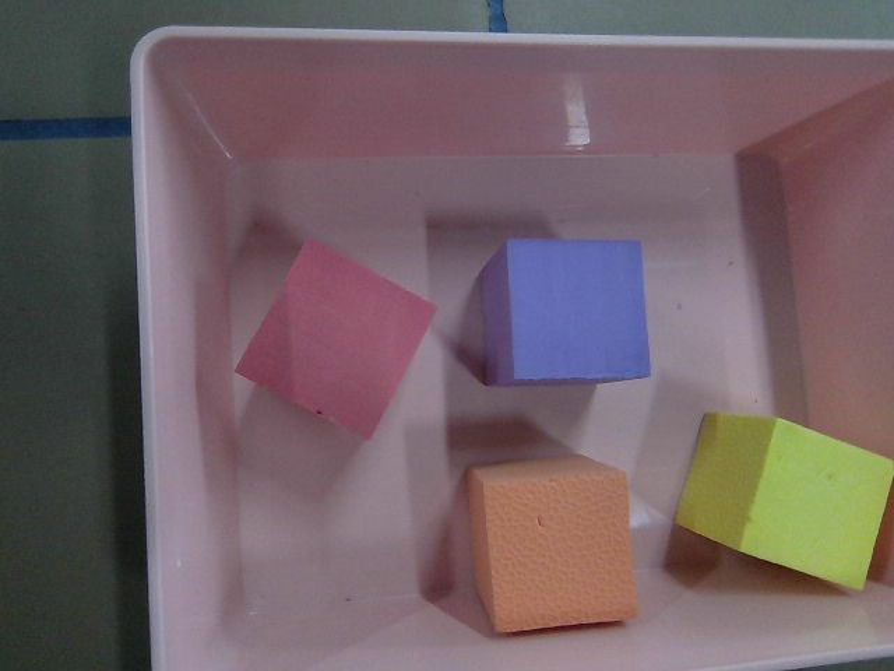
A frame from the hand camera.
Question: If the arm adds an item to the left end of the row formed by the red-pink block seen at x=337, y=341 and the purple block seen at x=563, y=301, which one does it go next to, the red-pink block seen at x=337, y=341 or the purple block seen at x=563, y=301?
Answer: the red-pink block

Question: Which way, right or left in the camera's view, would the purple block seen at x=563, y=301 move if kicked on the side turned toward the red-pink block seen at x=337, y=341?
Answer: right

